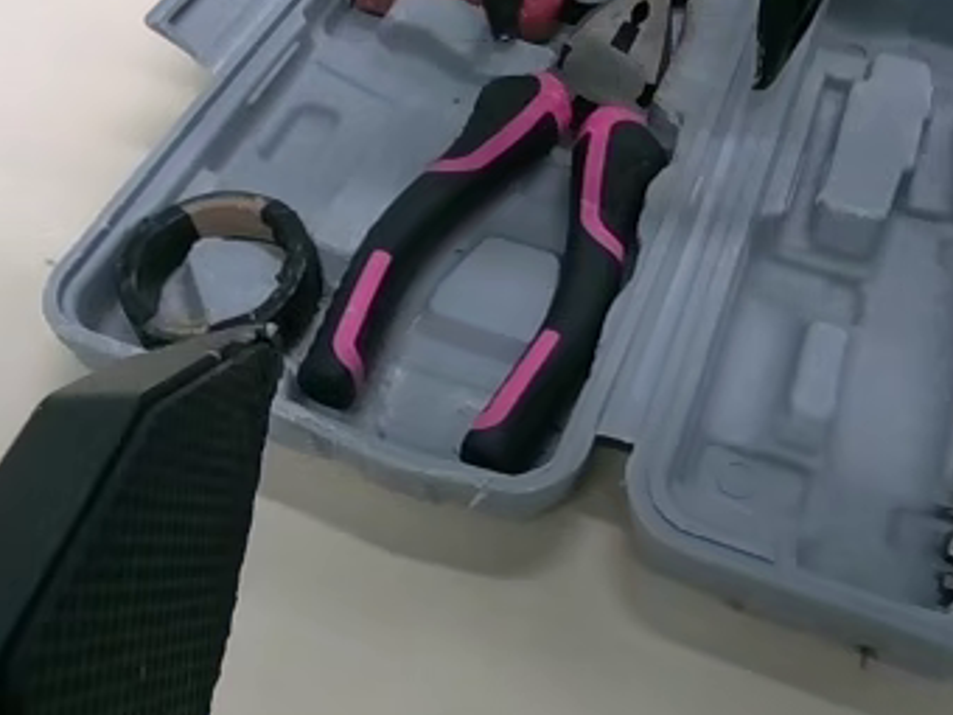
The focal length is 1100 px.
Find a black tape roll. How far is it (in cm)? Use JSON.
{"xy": [253, 220], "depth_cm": 24.6}
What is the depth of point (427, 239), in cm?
24.4
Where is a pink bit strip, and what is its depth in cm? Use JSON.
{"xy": [547, 340], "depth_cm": 22.5}
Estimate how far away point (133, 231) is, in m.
0.242
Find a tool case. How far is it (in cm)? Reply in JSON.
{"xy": [808, 326], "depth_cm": 23.9}
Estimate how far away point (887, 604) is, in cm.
18.6
